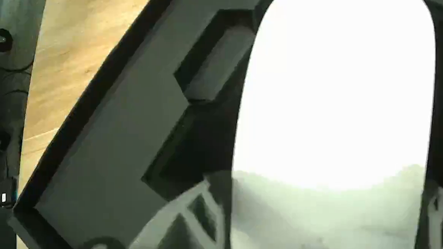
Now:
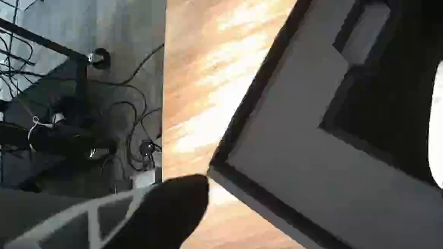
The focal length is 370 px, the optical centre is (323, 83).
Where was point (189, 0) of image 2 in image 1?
out of view
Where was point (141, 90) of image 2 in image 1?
hidden
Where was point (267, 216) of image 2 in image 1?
out of view
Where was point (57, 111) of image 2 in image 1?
out of view
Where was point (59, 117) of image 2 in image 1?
out of view
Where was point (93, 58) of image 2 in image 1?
out of view
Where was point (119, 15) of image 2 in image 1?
out of view
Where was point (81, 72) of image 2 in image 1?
out of view
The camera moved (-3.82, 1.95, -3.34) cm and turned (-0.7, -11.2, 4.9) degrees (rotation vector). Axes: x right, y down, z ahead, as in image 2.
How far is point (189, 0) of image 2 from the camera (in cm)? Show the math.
Same point in image 1: out of view, so can't triangulate
Depth by eye ≈ 47.4 cm
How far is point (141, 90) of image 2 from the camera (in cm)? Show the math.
Same point in image 1: hidden, so can't triangulate
Depth by eye ≈ 150.8 cm
